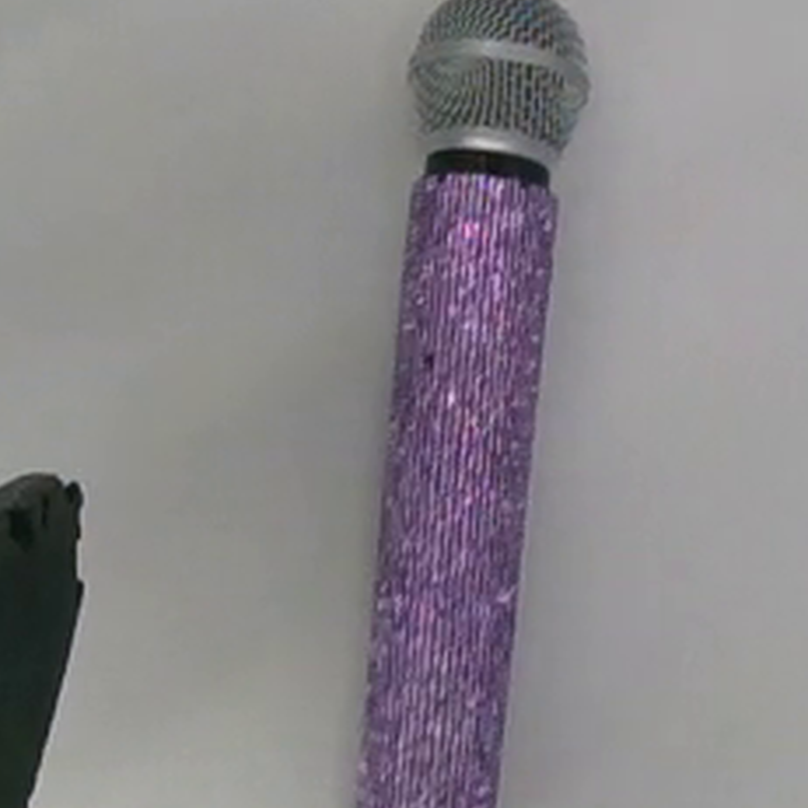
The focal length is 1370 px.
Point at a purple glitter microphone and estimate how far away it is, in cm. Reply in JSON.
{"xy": [501, 85], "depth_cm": 36.3}
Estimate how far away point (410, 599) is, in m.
0.35
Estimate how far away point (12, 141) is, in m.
0.37
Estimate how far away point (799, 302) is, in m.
0.43
